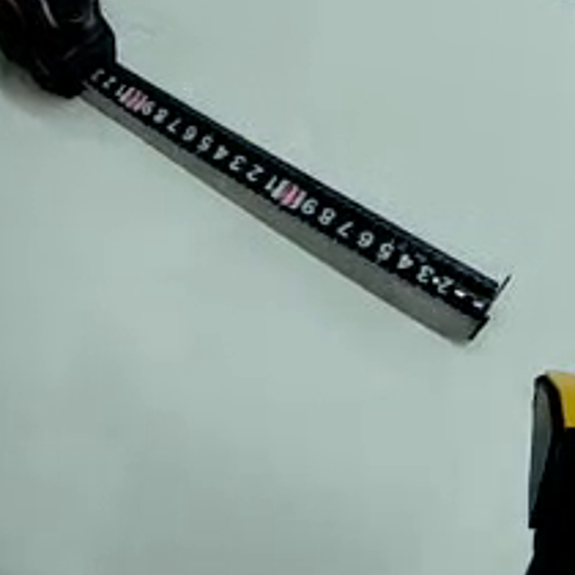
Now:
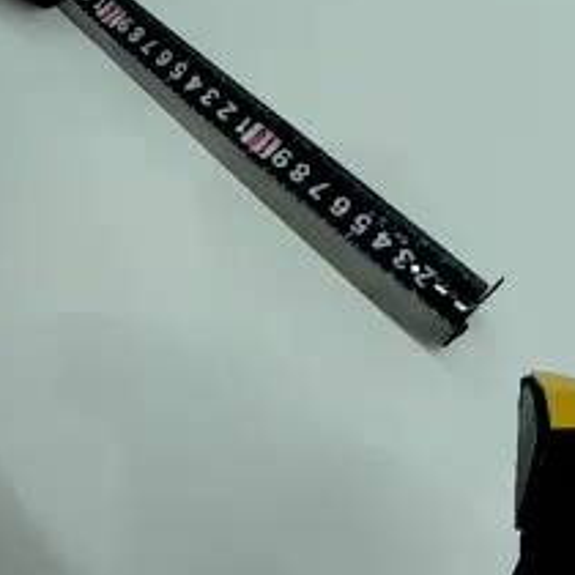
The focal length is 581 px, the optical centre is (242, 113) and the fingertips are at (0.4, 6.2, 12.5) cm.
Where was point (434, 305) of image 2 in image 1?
[457, 307]
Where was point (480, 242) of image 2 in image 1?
[483, 251]
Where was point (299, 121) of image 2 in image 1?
[317, 173]
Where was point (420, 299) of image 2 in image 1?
[444, 304]
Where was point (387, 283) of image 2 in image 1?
[414, 295]
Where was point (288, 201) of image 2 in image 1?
[322, 242]
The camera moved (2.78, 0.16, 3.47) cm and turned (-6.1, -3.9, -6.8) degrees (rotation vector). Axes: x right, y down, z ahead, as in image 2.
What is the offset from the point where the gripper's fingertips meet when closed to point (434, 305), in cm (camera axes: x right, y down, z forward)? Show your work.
Same point in image 1: (457, 307)
Lens distortion: too large to triangulate
Depth by eye ≈ 17.9 cm
Right of the camera ≈ 6.4 cm
Down from the camera ≈ 6.4 cm
Offset = (right, down, depth) - fingertips = (6.4, 6.4, 17.9) - (0.4, 6.2, 12.5) = (6.0, 0.2, 5.4) cm
Would closing now pinch that exact spot? no
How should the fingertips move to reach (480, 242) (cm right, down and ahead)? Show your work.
Same point in image 1: (483, 251)
Lens distortion: too large to triangulate
Depth by eye ≈ 20.9 cm
Right of the camera ≈ 9.3 cm
Down from the camera ≈ 5.0 cm
Offset = (right, down, depth) - fingertips = (9.3, 5.0, 20.9) - (0.4, 6.2, 12.5) = (8.9, -1.2, 8.4) cm
Would closing now pinch that exact spot? no
